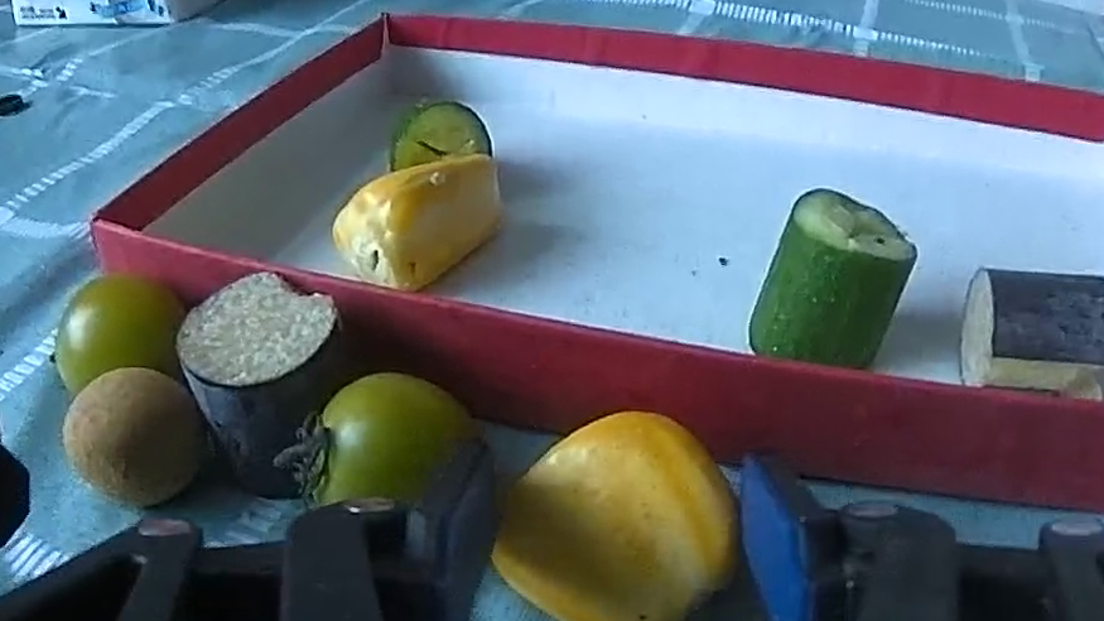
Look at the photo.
depth order the red-walled box at pixel x=654, y=160 vs the green tomato at pixel x=395, y=428 - farther ... The red-walled box.
